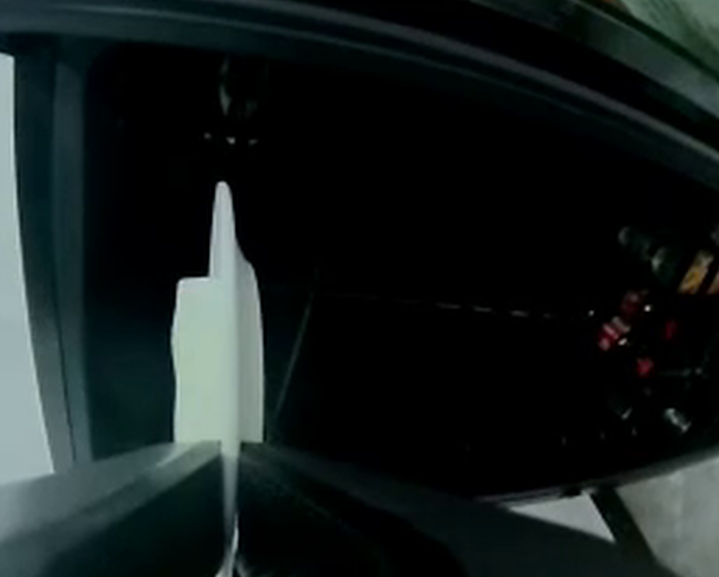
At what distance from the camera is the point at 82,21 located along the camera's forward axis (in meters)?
0.08

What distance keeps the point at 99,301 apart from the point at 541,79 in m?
0.23

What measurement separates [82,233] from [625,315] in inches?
28.77

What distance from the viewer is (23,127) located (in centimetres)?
13.6

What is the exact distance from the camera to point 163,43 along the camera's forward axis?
0.09 m

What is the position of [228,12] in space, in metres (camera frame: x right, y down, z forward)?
(-0.029, -0.068, 0.087)

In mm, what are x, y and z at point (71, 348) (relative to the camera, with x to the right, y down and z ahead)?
(-160, 38, 203)

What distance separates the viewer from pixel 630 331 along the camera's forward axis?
2.106 ft

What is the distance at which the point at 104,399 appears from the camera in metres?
0.25

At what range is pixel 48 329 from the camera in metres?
0.19

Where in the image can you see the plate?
(216,334)

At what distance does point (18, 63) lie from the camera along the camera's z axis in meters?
0.12

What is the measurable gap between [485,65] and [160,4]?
89 mm

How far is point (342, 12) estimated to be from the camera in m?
0.10
